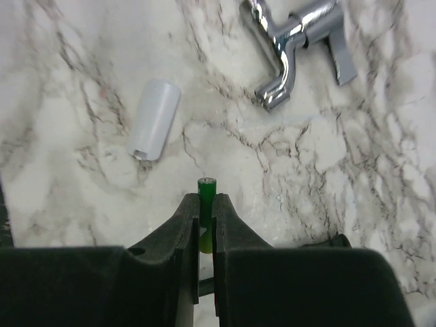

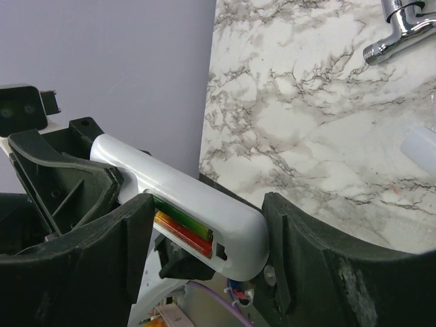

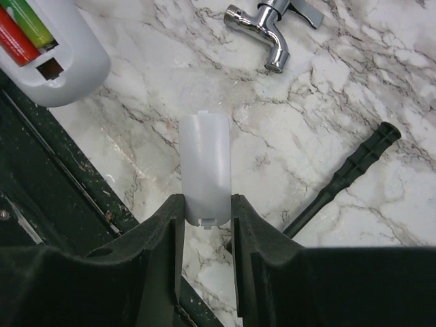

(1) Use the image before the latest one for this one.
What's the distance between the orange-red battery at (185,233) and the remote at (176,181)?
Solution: My estimate is 2.9 cm.
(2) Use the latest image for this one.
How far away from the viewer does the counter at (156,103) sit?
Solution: About 28.6 cm.
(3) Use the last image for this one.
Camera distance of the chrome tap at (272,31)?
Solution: The depth is 26.3 cm.
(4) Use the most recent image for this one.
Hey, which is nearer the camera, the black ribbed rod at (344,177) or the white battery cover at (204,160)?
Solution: The white battery cover, I think.
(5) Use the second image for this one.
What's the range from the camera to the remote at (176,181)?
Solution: It's about 14.9 cm away.
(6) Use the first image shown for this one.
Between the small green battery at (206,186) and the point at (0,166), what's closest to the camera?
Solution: That would be the small green battery at (206,186).
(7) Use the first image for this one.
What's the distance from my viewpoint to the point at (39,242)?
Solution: Looks like 21.1 cm.
